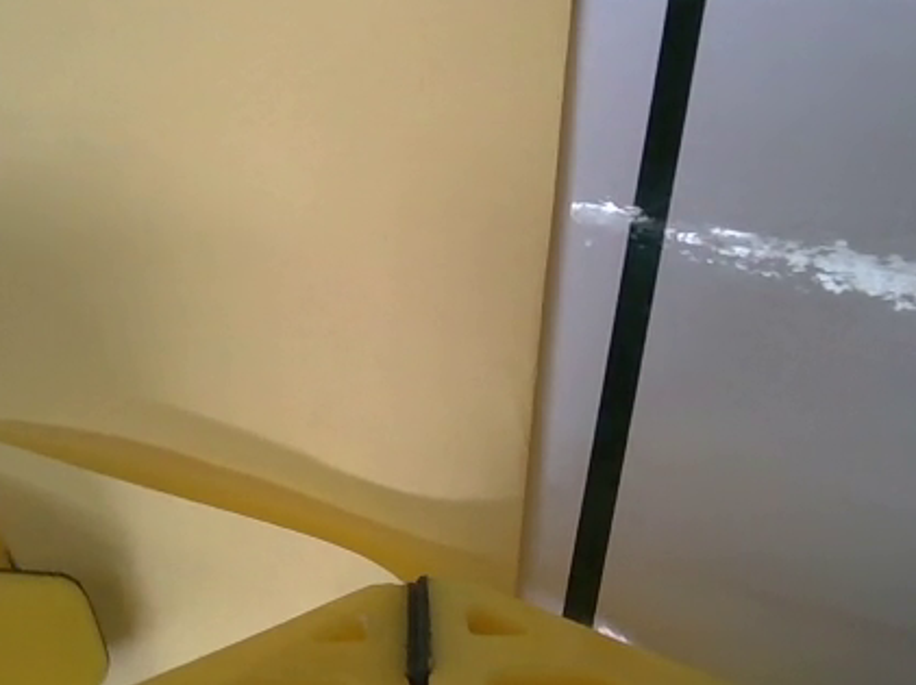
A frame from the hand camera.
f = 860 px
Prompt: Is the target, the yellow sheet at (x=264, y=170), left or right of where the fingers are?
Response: Going by the photo, left.

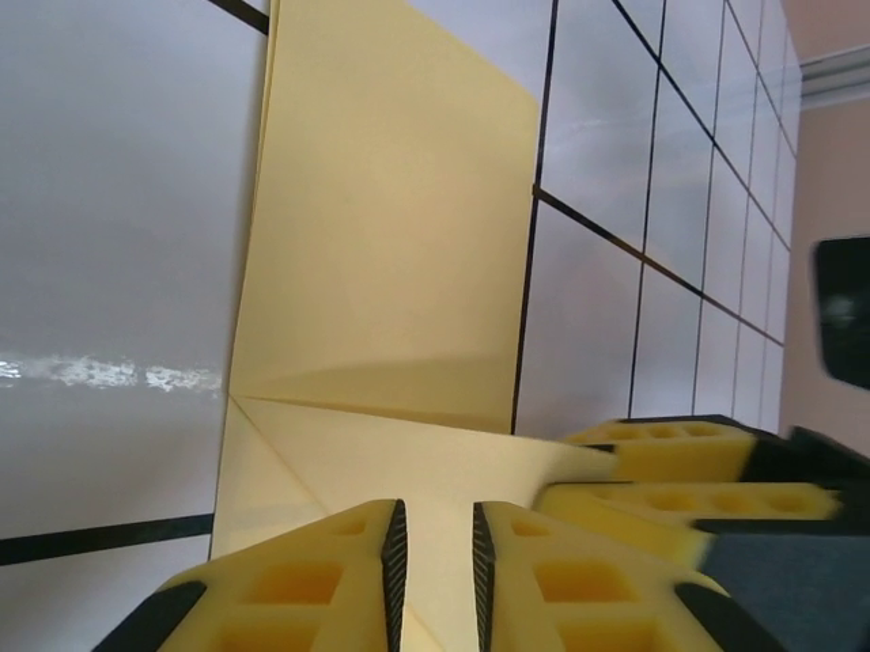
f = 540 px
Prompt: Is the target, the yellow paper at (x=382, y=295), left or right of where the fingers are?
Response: Going by the photo, left.

